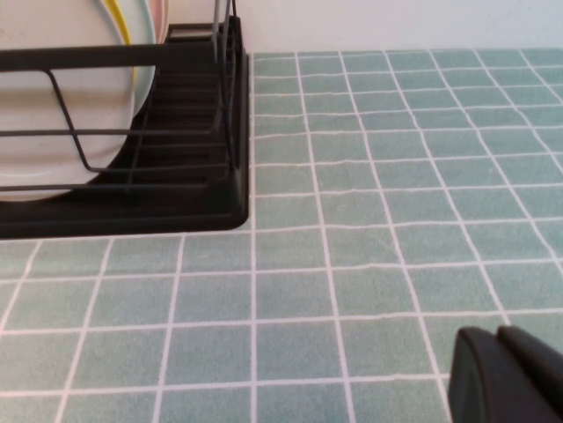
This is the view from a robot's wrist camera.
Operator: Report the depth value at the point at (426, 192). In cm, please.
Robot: 38.7 cm
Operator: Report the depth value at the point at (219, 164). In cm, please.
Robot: 38.1 cm
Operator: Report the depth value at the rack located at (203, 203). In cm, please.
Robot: 35.8 cm
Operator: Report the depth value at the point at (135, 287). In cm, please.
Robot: 32.5 cm
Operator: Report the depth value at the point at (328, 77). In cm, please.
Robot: 52.3 cm
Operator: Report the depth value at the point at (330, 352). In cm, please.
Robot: 28.9 cm
